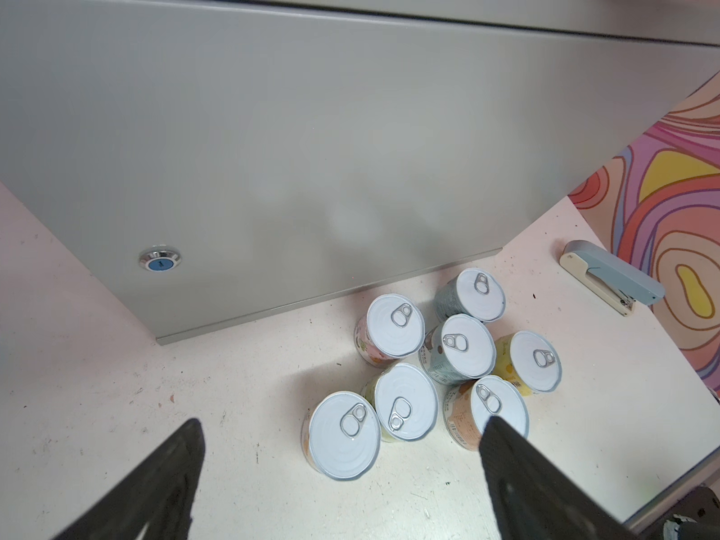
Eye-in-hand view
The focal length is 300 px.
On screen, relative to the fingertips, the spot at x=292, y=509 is lower.
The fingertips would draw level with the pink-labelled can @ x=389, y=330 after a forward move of 22.8 centimetres.
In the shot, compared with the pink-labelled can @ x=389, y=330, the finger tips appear lower.
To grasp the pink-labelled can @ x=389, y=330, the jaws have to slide right.
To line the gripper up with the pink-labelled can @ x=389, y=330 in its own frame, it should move 5.9 centimetres right and 14.0 centimetres down.
